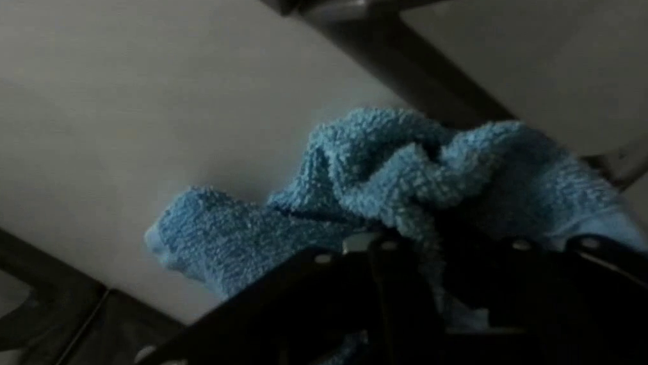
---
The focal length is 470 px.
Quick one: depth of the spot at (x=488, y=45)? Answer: 0.164 m
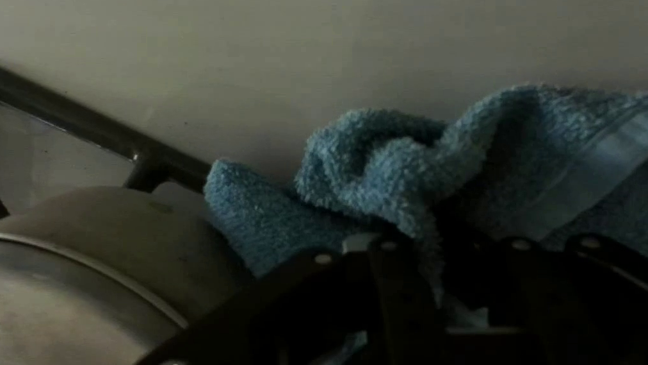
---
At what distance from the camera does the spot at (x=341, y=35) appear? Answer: 0.183 m
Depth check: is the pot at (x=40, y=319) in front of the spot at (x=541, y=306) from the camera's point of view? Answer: no
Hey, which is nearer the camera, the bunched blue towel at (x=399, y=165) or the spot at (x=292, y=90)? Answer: the bunched blue towel at (x=399, y=165)
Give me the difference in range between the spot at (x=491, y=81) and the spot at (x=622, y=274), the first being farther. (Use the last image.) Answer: 0.068 m
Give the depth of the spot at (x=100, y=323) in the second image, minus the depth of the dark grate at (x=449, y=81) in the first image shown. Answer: -0.022 m
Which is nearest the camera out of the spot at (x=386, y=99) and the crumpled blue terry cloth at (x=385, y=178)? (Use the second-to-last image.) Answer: the crumpled blue terry cloth at (x=385, y=178)
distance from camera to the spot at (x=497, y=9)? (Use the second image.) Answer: 0.167 m
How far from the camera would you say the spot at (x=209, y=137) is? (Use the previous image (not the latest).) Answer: 0.181 m
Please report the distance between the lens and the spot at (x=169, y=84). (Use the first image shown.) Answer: 0.171 m
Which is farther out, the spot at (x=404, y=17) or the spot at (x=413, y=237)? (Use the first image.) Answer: the spot at (x=404, y=17)
